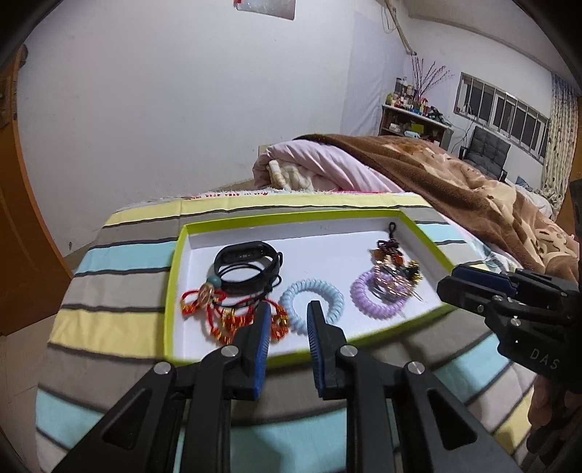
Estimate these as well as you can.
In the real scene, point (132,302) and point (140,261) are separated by 0.06 m, point to point.
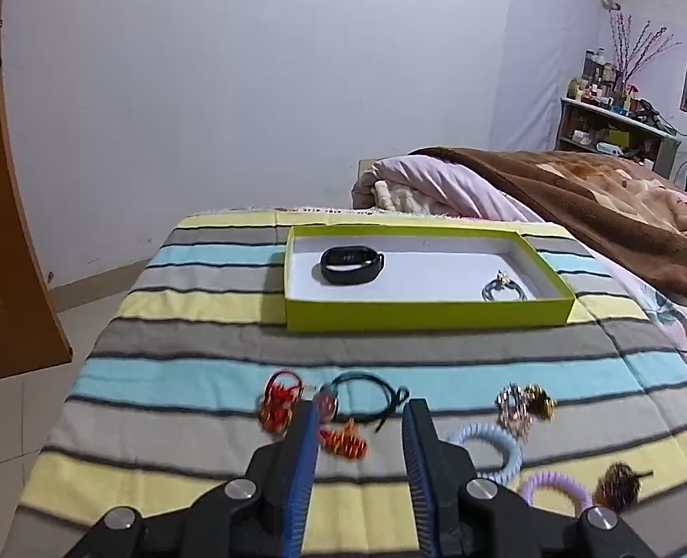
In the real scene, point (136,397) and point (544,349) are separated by 0.35 m, point to point.
